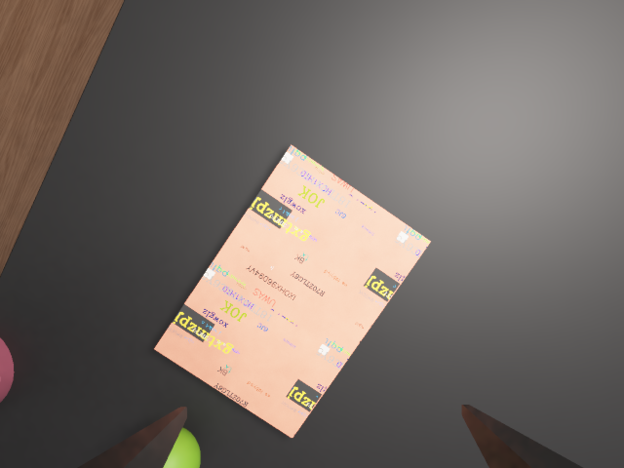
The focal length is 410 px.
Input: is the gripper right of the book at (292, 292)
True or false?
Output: true
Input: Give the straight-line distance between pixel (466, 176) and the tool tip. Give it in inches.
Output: 11.3 in, roughly.
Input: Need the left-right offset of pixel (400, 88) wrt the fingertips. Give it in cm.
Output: 7.1 cm to the right, roughly.
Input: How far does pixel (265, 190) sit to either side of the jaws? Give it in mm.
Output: My estimate is 50 mm to the left.
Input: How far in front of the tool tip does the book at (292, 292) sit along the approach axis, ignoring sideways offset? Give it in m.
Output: 0.221 m.
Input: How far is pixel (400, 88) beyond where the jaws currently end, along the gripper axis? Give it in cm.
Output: Approximately 23.0 cm.
